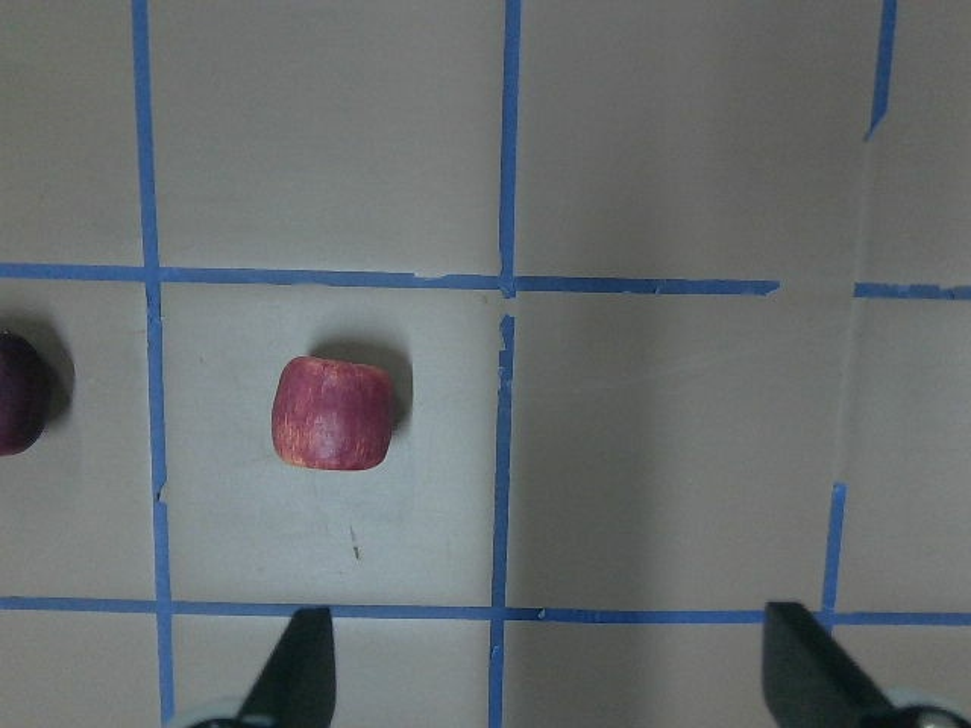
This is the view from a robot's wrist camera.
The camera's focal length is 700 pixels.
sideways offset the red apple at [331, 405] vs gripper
Should be 11.0 cm to the left.
